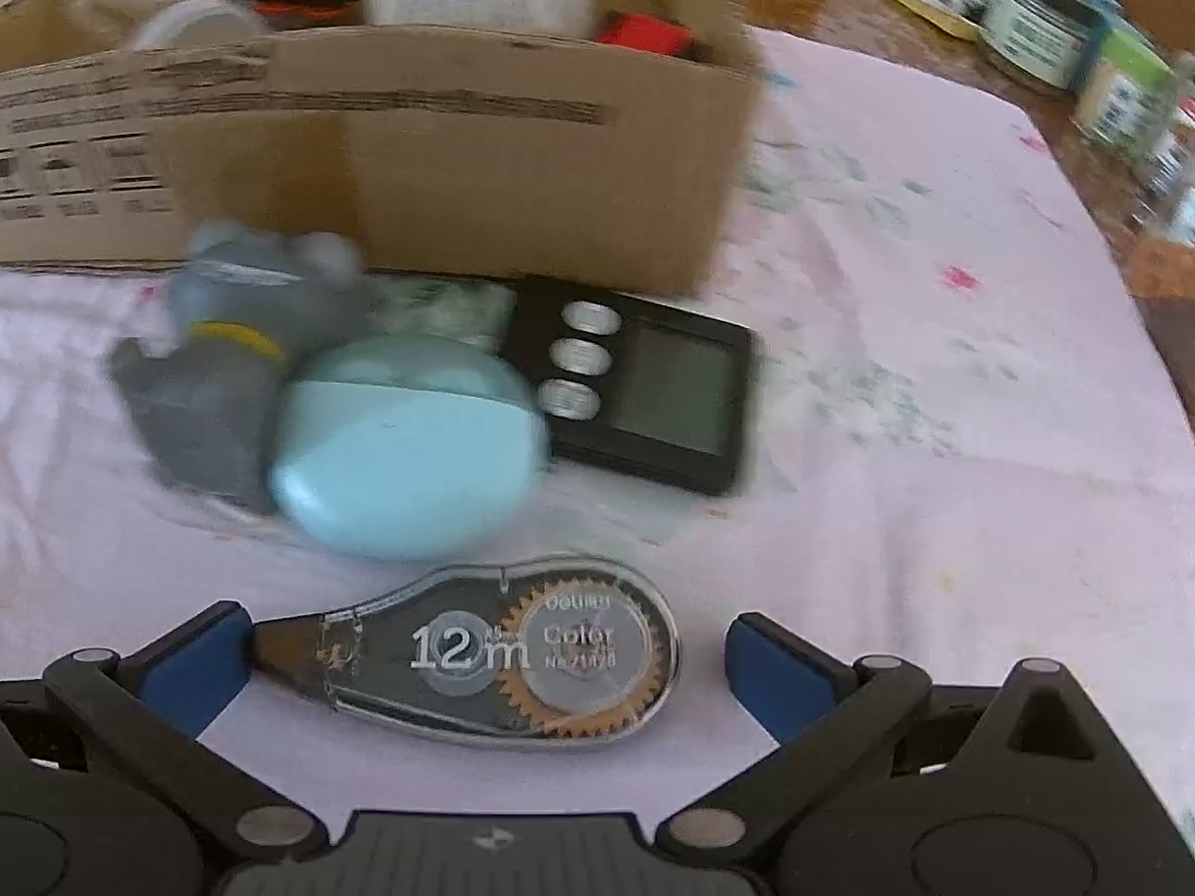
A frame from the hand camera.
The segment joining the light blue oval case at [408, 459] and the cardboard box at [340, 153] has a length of 8.1 centimeters.
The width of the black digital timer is 6.5 centimeters.
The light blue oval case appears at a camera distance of 14.7 centimeters.
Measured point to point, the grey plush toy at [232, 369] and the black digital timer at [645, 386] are 9.8 centimeters apart.
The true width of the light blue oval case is 5.8 centimeters.
